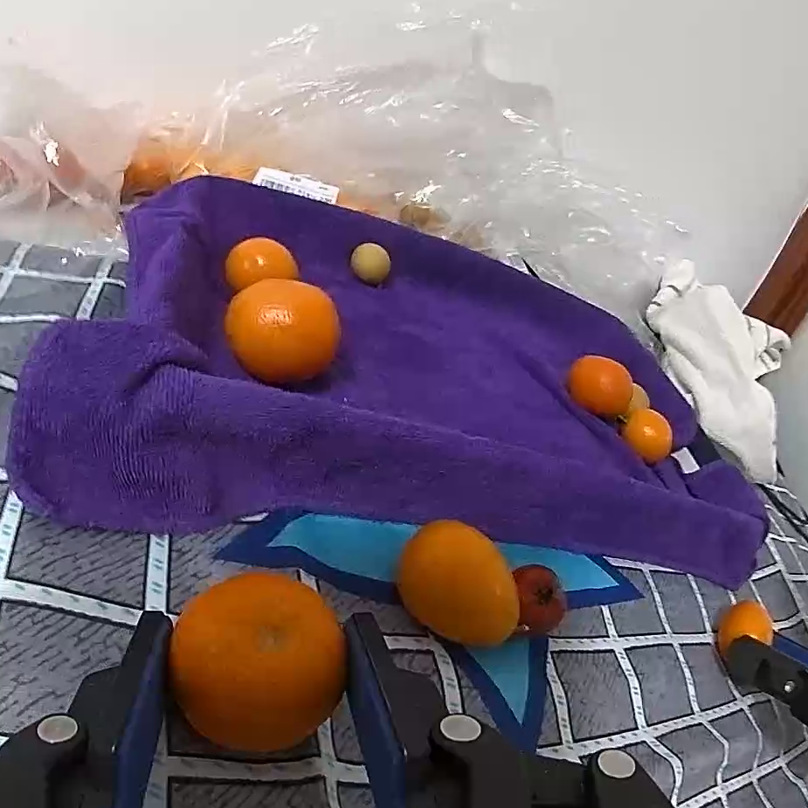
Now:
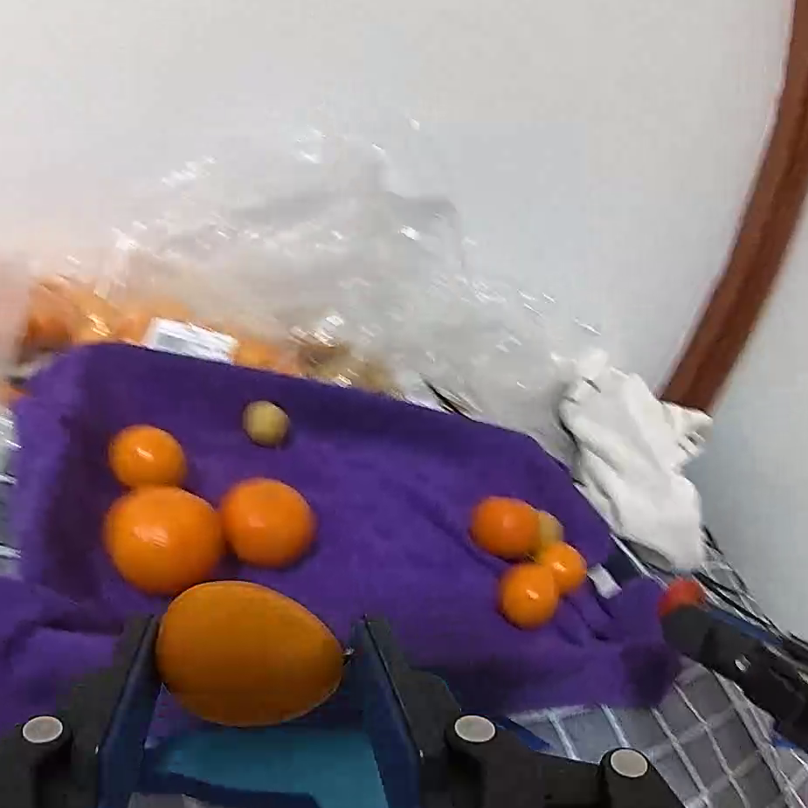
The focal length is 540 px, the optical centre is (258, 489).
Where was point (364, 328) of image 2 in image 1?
[461, 198]
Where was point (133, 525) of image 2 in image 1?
[257, 306]
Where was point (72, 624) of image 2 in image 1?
[201, 371]
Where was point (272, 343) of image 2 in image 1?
[372, 199]
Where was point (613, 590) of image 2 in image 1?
[695, 468]
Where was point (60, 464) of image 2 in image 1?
[181, 254]
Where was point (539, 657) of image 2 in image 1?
[639, 490]
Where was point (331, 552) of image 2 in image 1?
[437, 377]
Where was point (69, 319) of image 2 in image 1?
[171, 165]
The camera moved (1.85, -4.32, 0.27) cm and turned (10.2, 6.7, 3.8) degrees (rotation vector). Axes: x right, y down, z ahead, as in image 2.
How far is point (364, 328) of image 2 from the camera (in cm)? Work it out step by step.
In image 1: (461, 198)
Lens distortion: too large to triangulate
Depth by eye ≈ 40.6 cm
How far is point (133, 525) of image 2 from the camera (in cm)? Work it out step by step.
In image 1: (257, 306)
Lens distortion: too large to triangulate
Depth by eye ≈ 18.7 cm
